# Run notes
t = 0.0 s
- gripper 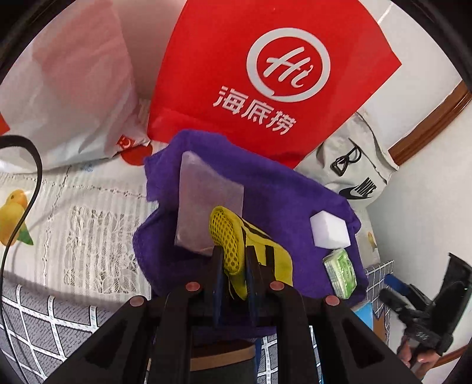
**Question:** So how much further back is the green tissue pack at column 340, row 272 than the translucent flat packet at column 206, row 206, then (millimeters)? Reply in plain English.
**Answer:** Estimated 45 mm.

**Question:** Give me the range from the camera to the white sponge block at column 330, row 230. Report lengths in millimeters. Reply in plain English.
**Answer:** It's roughly 246 mm from the lens.

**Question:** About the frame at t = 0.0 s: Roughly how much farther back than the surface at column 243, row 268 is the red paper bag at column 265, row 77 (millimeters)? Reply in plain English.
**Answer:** It's 32 mm deeper.

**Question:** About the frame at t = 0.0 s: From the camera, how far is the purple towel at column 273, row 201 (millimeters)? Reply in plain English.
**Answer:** I'd say 253 mm.

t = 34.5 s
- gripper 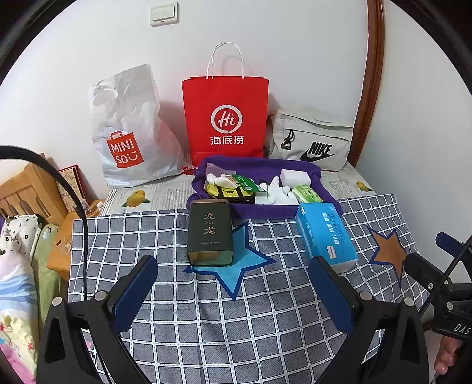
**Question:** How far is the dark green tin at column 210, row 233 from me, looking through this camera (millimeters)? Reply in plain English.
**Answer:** Around 308 mm.

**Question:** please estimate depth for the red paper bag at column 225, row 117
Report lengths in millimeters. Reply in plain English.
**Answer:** The depth is 452 mm.

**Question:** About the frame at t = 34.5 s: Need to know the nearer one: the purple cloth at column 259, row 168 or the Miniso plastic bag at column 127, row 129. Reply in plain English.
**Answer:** The Miniso plastic bag, it seems.

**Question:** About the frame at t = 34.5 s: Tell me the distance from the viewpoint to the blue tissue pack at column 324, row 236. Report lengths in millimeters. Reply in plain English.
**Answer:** Depth: 311 mm.

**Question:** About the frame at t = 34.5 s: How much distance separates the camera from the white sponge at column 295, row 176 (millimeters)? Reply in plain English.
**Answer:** Estimated at 481 mm.

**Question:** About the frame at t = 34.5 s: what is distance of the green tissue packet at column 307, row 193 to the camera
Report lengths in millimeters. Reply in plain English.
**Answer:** Maybe 428 mm.

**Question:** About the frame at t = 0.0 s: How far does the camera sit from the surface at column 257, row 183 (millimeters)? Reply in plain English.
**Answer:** The camera is 244 mm from the surface at column 257, row 183.

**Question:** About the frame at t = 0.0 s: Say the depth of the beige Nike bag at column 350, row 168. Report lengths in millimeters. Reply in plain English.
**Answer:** I'd say 270 mm.

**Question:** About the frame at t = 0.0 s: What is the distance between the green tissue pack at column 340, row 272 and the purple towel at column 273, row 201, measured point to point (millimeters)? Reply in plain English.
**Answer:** I'd say 152 mm.

